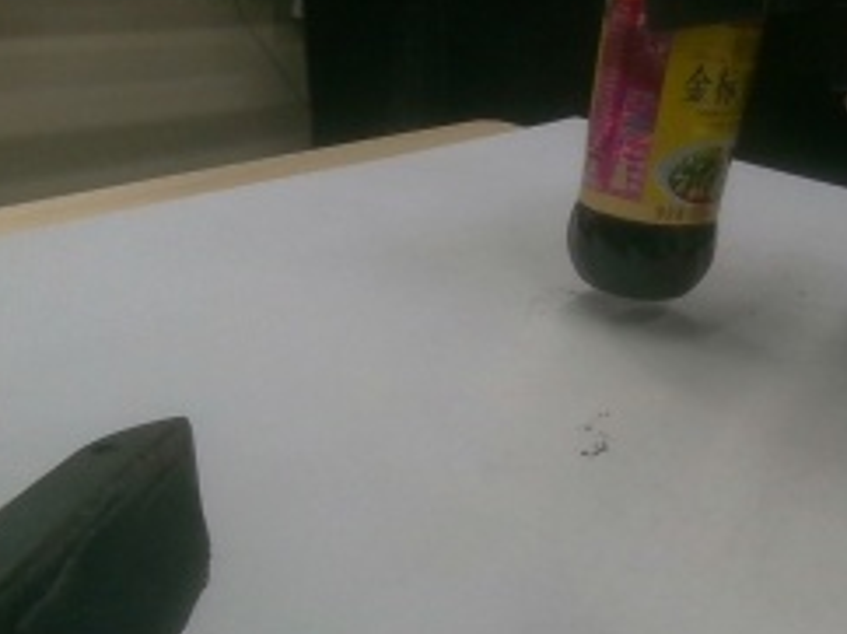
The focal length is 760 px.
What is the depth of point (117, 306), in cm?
32.8
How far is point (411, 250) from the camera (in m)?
0.409
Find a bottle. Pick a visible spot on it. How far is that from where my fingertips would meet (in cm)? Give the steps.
Where the fingertips would meet: at (537, 450), depth ~ 11.4 cm
Bottle: at (670, 89), depth ~ 28.3 cm
Forward = object depth - fingertip depth = 28.3 - 11.4 = 16.9 cm
Right of the fingertips ~ 6.4 cm
Down from the fingertips ~ -12.3 cm
Straight-line distance = sqrt(forward**2 + right**2 + down**2) = sqrt(16.9**2 + 6.4**2 + (-12.3)**2) = 21.9 cm
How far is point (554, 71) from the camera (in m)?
1.128
